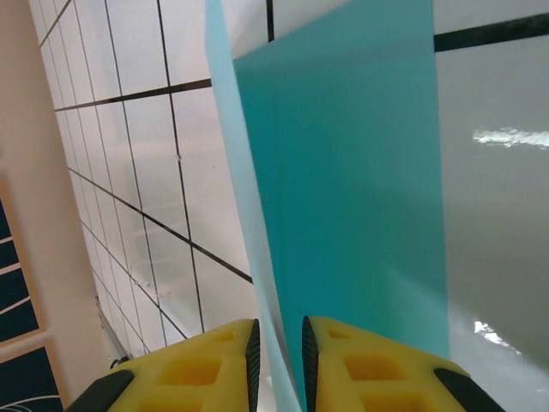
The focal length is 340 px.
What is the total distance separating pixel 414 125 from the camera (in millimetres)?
90

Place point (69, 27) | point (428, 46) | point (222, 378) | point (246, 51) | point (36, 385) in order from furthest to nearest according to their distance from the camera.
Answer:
1. point (36, 385)
2. point (69, 27)
3. point (246, 51)
4. point (428, 46)
5. point (222, 378)

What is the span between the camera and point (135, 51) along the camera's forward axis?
0.758 ft

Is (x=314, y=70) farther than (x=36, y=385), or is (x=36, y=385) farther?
(x=36, y=385)

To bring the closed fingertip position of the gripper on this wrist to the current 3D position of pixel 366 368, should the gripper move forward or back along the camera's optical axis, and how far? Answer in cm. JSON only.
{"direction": "back", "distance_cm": 2.3}

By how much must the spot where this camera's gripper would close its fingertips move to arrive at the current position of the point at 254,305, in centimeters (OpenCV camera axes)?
(-1.3, 1.7, 9.0)

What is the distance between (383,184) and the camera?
102mm

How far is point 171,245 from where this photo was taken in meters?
0.27

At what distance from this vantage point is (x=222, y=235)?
0.19m

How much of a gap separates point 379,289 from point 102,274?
0.59 m

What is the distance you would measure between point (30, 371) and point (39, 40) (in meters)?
0.64

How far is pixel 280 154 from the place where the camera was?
0.449 feet

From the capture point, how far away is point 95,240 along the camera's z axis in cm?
56.1

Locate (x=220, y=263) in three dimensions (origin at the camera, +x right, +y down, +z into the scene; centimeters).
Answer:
(-3.3, 3.3, 20.4)

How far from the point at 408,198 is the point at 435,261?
0.062ft

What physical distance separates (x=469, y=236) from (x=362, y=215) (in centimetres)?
3.3

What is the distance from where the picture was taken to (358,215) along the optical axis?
0.11 meters

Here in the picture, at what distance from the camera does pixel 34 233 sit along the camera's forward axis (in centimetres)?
64.1

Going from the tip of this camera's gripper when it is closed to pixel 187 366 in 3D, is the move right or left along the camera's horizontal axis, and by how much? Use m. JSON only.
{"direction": "left", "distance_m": 0.020}

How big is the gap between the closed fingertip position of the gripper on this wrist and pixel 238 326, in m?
0.02

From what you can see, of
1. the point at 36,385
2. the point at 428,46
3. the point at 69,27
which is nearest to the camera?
the point at 428,46

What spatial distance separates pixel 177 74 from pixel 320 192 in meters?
0.12

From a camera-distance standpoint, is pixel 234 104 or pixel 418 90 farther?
pixel 234 104

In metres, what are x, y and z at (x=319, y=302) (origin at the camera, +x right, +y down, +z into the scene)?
(0.019, 0.038, 0.139)

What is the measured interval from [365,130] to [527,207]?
0.153 feet

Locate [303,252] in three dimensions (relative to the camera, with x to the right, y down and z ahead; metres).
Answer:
(0.012, 0.018, 0.139)

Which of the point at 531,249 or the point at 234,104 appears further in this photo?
the point at 234,104
